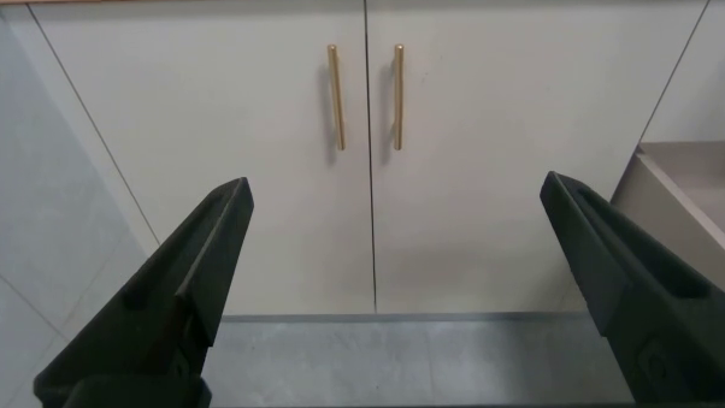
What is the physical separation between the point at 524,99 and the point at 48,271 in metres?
0.708

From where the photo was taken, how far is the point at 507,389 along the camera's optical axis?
843 millimetres

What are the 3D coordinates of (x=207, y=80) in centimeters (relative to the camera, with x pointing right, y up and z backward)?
(-21.0, 16.8, -52.7)

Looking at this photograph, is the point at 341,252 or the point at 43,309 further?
the point at 341,252

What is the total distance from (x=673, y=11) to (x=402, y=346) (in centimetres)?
80.0

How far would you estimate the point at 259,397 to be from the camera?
853 mm

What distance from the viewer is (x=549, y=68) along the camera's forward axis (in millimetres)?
507

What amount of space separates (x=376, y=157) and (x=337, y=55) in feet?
0.579

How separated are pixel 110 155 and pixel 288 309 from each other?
0.468 m

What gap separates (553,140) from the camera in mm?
579

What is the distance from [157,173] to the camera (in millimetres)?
630

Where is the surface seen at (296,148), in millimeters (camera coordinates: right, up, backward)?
(-101, 84, -596)

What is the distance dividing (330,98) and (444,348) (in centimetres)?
66.9

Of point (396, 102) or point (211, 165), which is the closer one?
point (396, 102)

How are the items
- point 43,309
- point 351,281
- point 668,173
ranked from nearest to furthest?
point 43,309
point 668,173
point 351,281

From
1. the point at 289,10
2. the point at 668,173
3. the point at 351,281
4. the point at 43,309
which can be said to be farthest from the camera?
the point at 351,281

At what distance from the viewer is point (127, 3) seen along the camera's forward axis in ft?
1.532

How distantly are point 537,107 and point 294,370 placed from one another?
75.2 cm

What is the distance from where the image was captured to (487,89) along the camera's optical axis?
53.0cm

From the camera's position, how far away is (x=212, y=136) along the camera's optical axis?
58.3cm

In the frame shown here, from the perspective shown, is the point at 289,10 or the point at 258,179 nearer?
the point at 289,10

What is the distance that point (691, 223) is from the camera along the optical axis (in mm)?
500

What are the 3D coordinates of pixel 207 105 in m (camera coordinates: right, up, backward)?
(-0.219, 0.139, -0.551)
